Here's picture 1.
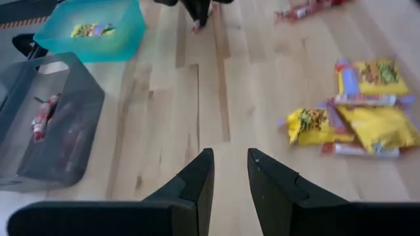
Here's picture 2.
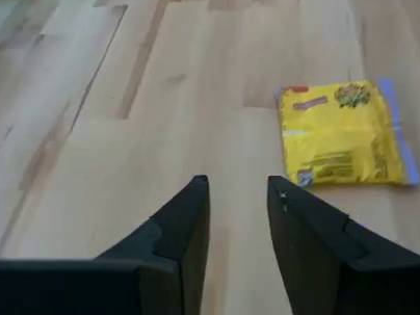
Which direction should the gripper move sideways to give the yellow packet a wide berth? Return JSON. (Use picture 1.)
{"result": "left"}

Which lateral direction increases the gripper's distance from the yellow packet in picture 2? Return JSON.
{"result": "left"}

